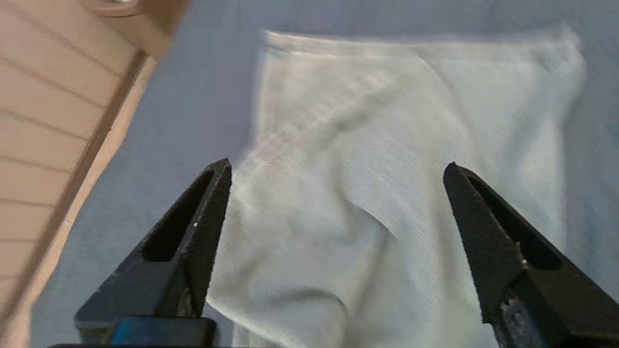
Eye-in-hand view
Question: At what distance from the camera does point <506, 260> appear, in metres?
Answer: Point <506, 260> sits about 0.077 metres away.

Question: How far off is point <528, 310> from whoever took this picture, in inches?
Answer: Approximately 2.7 inches.

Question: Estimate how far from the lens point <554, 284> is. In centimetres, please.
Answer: Point <554, 284> sits about 6.7 centimetres away.

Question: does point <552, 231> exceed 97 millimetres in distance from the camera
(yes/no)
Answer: Yes

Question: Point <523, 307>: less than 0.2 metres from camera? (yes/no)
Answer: Yes

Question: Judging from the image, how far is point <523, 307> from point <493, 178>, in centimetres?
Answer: That's roughly 20.8 centimetres.

